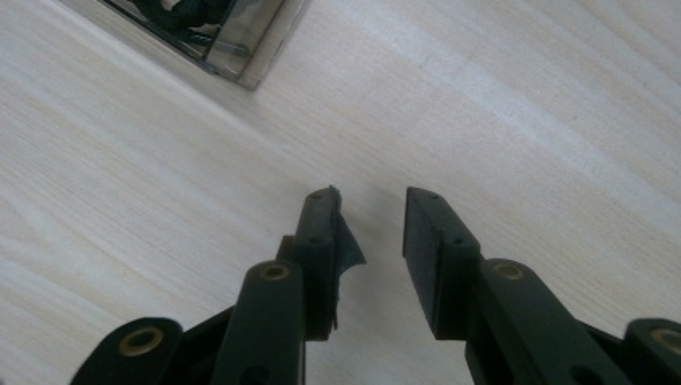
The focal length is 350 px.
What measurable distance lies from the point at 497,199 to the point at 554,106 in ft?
0.124

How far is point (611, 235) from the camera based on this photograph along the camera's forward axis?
12.7 centimetres

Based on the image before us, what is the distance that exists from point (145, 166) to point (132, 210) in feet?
0.061

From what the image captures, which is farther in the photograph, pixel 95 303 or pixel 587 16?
pixel 95 303

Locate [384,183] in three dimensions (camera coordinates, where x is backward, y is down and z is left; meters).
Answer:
(-0.128, -0.003, -0.016)

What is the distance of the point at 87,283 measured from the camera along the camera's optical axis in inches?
5.45

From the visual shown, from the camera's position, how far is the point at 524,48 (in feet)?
0.390

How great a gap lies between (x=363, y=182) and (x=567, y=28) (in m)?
0.087

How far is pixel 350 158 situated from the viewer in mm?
127

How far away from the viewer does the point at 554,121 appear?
4.80 inches

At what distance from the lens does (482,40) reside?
11.9 centimetres

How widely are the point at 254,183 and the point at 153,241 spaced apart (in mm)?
47

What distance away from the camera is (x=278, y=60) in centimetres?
12.3

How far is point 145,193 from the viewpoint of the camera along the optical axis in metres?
0.132

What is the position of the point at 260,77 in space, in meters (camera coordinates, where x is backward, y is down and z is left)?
(-0.123, -0.041, 0.028)

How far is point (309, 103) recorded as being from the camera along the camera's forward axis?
12.5 cm

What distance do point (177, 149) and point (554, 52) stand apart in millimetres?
138

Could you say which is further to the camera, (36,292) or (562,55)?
(36,292)

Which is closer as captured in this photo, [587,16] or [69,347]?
[587,16]

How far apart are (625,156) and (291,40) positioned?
125mm

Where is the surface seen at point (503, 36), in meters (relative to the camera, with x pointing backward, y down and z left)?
(-0.119, -0.053, -0.056)
